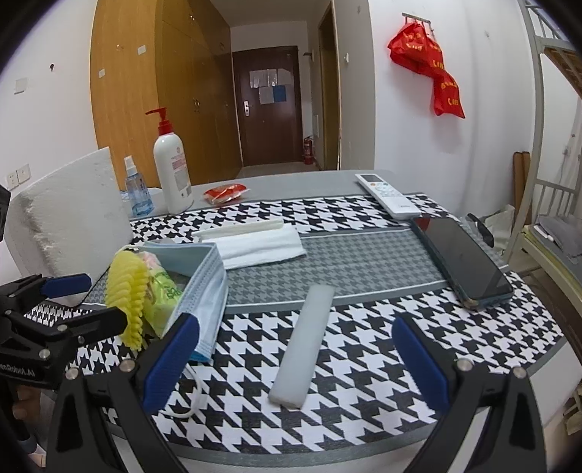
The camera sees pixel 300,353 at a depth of 14.1 centimeters.
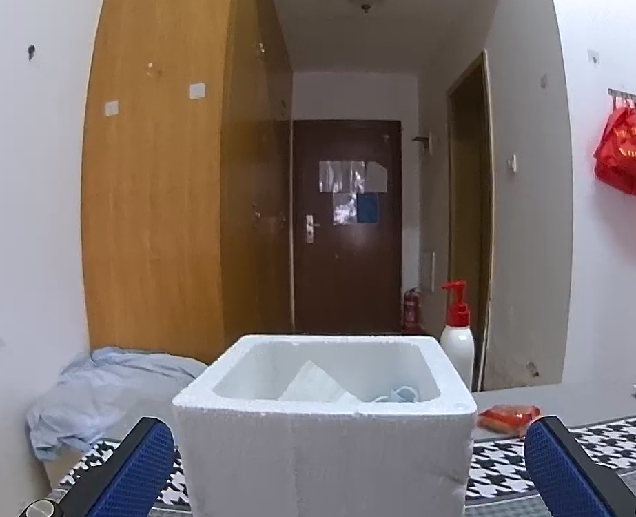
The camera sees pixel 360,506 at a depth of 22.0 centimeters.
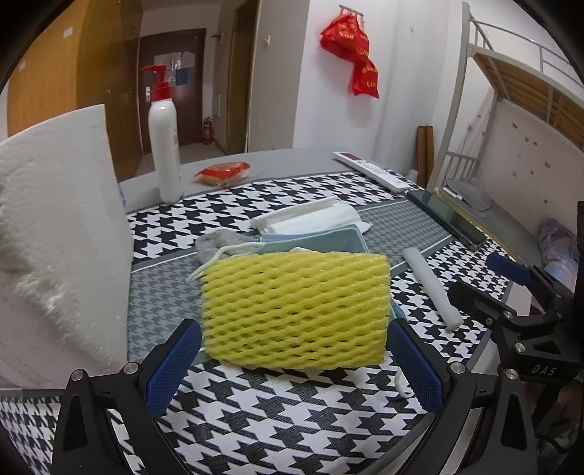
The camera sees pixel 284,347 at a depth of 12.0 centimeters.
